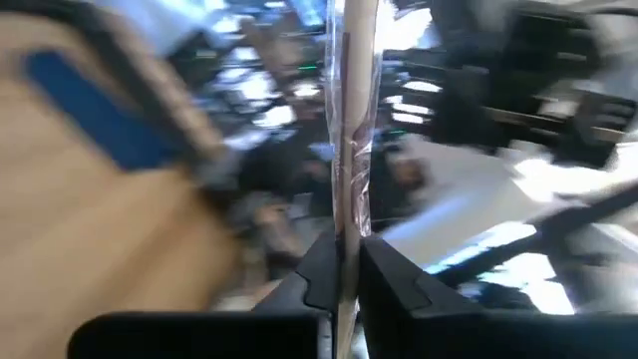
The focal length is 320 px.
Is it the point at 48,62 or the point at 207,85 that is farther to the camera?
the point at 207,85

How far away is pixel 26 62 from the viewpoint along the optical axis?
0.387 meters

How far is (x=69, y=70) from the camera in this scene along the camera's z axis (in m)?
0.436

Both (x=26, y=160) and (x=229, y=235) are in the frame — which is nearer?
(x=26, y=160)

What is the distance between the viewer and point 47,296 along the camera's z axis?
0.933 feet

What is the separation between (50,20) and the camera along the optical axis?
0.456 m

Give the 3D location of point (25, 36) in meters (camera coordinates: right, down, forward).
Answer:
(-0.373, -0.185, 0.405)

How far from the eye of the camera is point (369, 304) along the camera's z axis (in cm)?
8.1

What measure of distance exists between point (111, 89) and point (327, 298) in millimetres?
559

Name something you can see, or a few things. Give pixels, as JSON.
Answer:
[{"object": "clear-wrapped toothbrush", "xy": [351, 120]}]

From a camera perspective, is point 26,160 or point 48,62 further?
point 48,62

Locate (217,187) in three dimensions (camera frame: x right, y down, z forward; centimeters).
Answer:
(-18.2, 0.9, 57.0)

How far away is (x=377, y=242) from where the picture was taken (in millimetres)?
93

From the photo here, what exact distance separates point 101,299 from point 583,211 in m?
0.717

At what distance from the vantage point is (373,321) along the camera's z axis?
7.7 centimetres

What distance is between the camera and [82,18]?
490 mm

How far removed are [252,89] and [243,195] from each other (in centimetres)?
192.0

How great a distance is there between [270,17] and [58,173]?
1.721m
